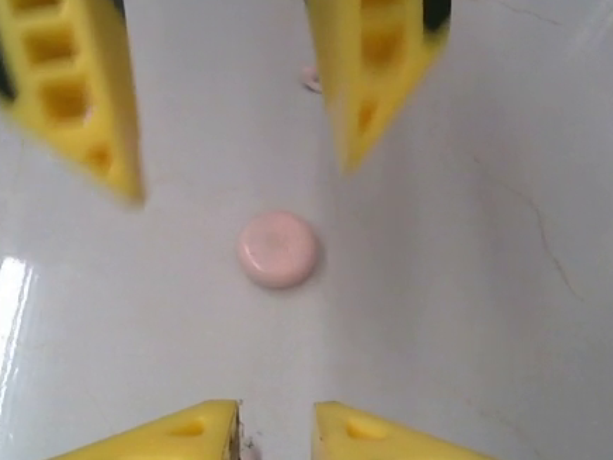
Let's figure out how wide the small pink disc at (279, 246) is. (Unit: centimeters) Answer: around 4.7 centimeters
